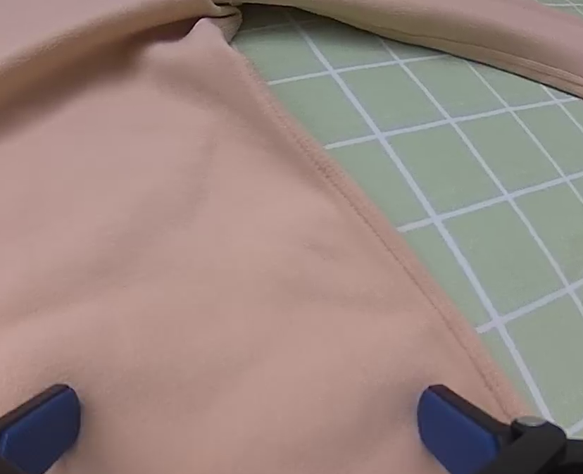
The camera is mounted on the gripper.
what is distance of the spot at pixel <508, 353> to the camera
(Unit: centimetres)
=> 16.8 cm
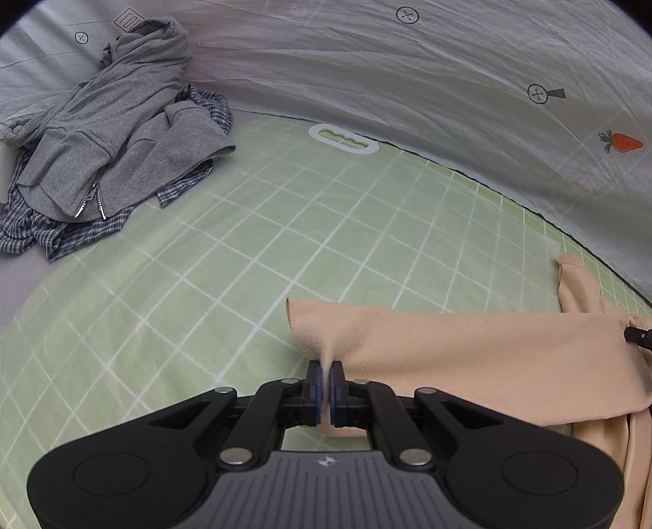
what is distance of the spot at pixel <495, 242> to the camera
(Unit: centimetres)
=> 29.9 cm
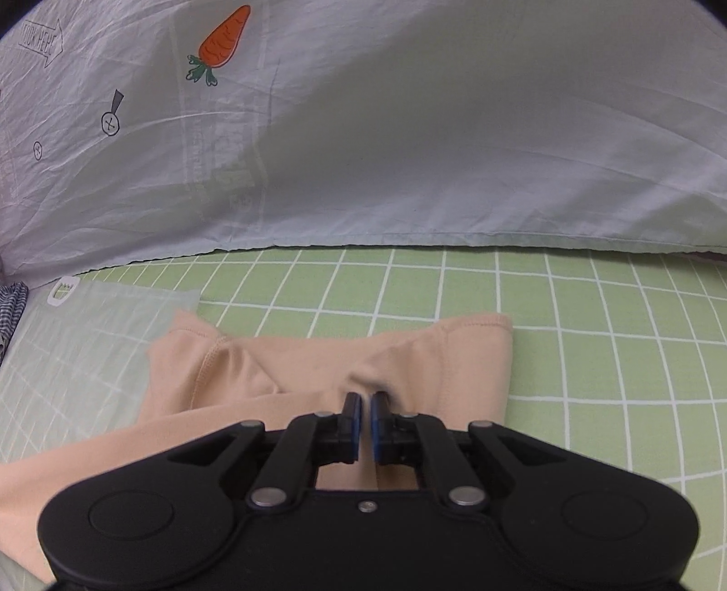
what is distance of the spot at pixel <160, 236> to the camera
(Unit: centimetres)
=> 30.5 cm
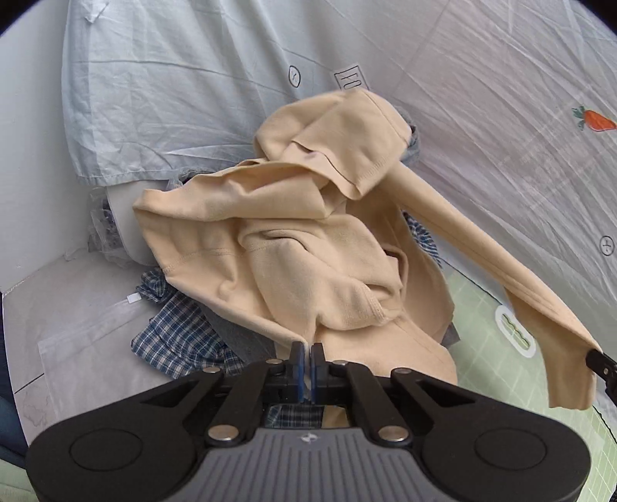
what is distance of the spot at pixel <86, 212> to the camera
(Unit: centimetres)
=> 28.3 cm
